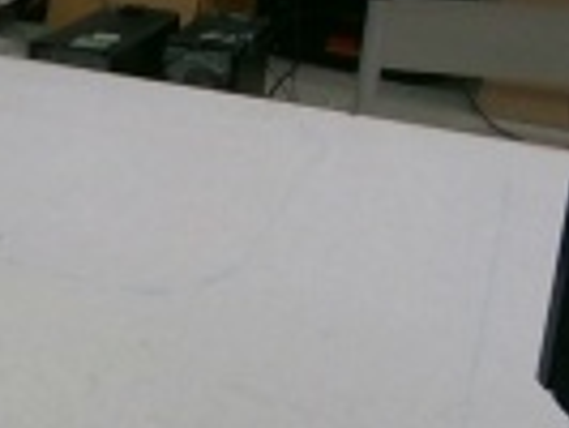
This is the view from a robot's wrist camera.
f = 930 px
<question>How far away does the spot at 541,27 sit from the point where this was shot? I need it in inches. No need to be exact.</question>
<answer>74 inches</answer>
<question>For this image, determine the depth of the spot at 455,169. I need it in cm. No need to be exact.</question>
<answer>39 centimetres</answer>
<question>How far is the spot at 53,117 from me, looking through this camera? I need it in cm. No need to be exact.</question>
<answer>40 centimetres</answer>
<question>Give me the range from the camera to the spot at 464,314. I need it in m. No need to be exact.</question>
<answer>0.28 metres</answer>
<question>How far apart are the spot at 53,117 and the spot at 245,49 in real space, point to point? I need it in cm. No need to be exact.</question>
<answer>149 centimetres</answer>
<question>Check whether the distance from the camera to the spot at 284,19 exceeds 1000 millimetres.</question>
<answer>yes</answer>
